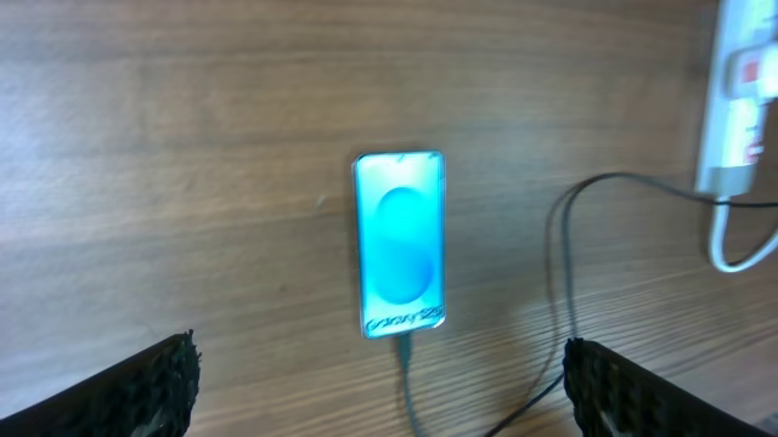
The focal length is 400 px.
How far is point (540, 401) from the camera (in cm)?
40.9
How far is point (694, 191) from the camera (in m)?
0.44
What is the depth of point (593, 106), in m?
0.36
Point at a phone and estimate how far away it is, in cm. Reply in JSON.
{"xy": [398, 176], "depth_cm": 29.6}
